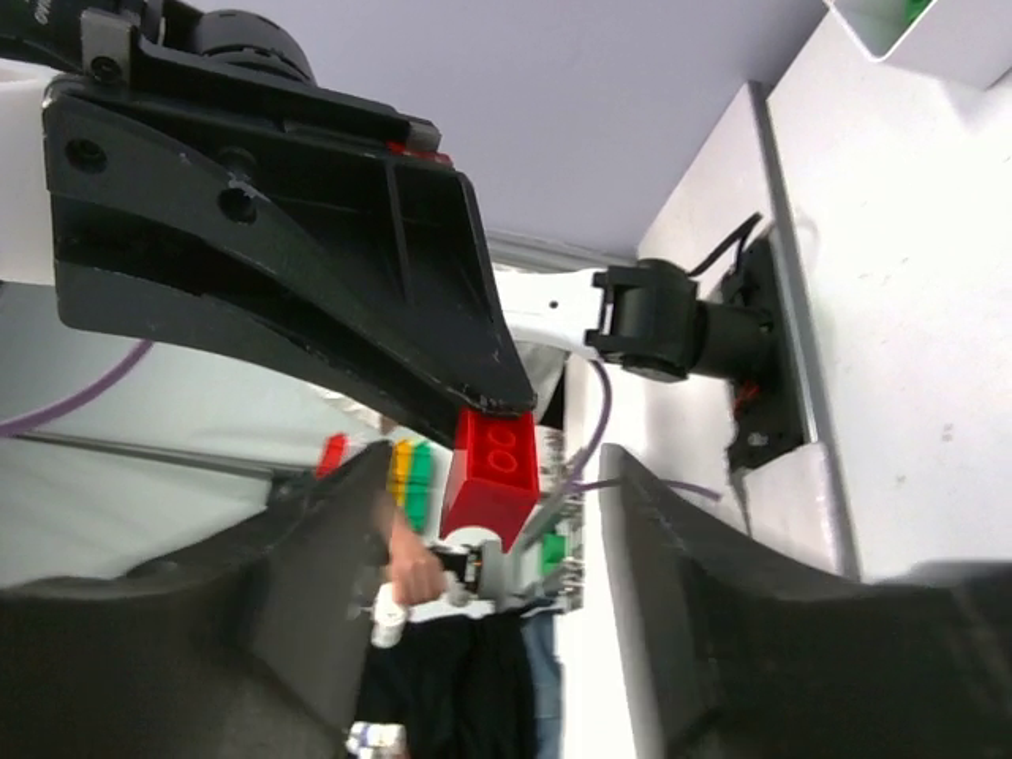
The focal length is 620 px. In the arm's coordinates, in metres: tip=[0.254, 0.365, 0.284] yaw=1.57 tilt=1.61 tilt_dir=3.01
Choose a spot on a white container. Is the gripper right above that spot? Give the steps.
White container: at (957, 40)
Spot straight below the gripper: (495, 453)
Error right in the picture ≈ 0.089 m
Error up in the picture ≈ 0.268 m
Picture right, in the arm's axes = (cos(yaw), sin(yaw)) = (cos(1.57), sin(1.57)) = (0.001, 1.000)
Picture up, in the arm's axes = (-sin(yaw), cos(yaw)) = (-1.000, 0.001)
Move = error right × picture right + error up × picture up = 0.089 × (0.001, 1.000) + 0.268 × (-1.000, 0.001) = (-0.268, 0.089) m
Goal = tip + move = (0.254, 0.365) + (-0.268, 0.089) = (-0.014, 0.454) m
Length of the move = √((-0.268)² + 0.089²) = 0.282 m
Lined up (within 0.02 m)? 0.282 ≥ 0.02, so no
